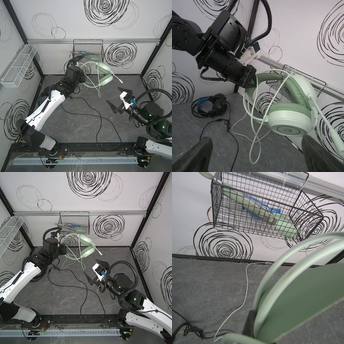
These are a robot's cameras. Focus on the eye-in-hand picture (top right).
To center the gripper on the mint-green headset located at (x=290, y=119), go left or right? The mint-green headset located at (x=290, y=119)? right.
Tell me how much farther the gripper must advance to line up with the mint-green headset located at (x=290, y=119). The mint-green headset located at (x=290, y=119) is 8.2 centimeters ahead.
